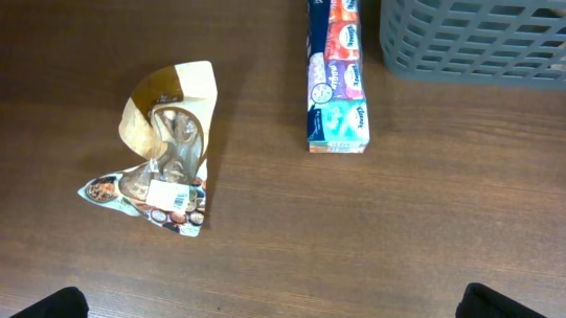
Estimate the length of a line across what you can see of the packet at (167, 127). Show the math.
Actual span: about 19.8 cm
Endpoints: (137, 215), (191, 62)
Span in the image = sqrt((191 - 137)^2 + (215 - 62)^2) = 162 px
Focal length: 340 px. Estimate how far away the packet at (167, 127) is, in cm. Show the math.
Distance = focal length * actual span / span in the image = 340 * 19.8 / 162 = 41.6 cm
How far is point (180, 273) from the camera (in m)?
0.429
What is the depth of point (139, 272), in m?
0.432
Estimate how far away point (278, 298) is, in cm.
41.5
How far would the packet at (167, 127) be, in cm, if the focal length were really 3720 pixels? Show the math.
Distance = focal length * actual span / span in the image = 3720 * 19.8 / 162 = 454.7 cm
